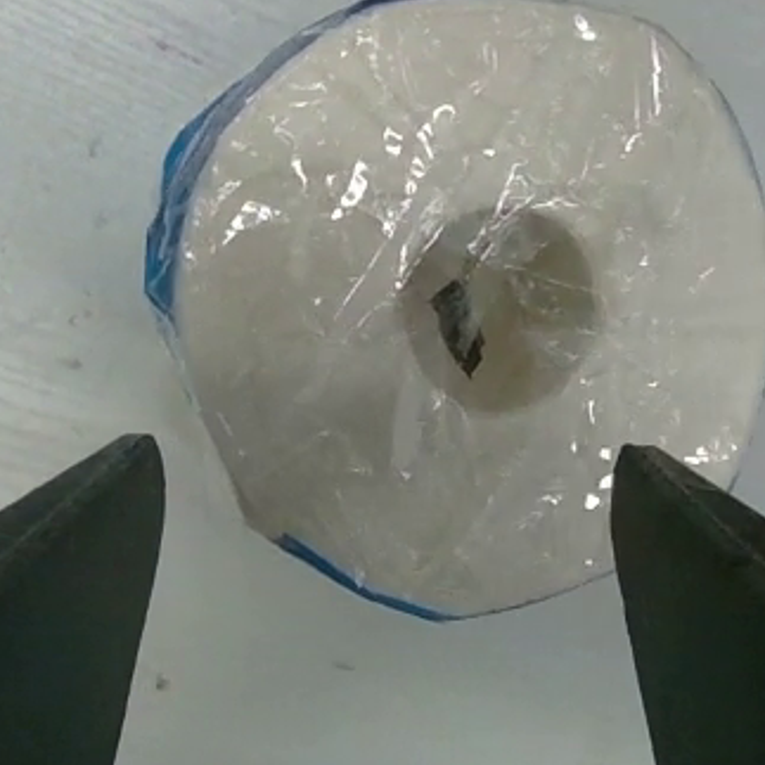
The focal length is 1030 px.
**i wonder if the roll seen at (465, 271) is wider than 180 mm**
No

